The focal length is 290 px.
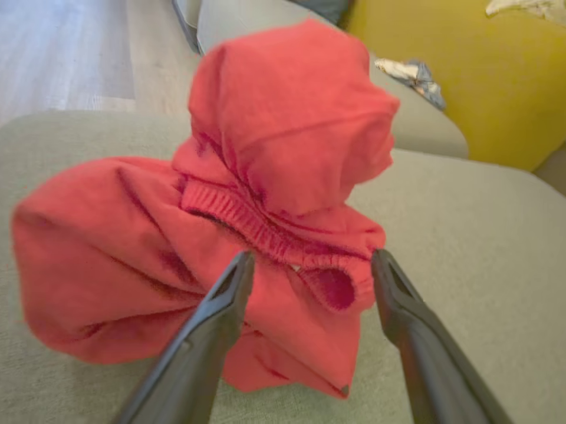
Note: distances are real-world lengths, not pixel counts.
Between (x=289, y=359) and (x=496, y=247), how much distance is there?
0.322 m

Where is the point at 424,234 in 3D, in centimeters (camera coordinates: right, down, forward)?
(15.9, 2.5, 31.6)

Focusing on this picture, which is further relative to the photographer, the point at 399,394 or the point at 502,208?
the point at 502,208

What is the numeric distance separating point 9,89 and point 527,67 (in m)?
1.475

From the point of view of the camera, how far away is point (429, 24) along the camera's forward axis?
2.902ft

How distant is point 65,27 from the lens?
1.331m

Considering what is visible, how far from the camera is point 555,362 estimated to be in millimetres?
238

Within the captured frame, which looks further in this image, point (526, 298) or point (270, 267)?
point (526, 298)

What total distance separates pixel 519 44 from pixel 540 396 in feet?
2.893

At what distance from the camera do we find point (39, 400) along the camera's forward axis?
145 mm

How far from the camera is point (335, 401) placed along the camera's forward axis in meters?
0.167

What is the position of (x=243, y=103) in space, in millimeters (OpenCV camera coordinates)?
(-18, -48, 132)

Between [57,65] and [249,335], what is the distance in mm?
1347

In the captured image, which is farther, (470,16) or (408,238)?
(470,16)

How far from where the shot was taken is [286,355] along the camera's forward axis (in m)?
0.153

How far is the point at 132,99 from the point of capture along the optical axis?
103.8cm

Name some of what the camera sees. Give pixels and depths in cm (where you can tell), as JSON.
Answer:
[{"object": "red clothing", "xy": [286, 117]}, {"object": "yellow cushion", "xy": [493, 77], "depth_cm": 74.9}, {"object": "grey-green seat", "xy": [493, 264], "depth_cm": 31.2}]

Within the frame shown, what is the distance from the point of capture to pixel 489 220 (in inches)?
14.97
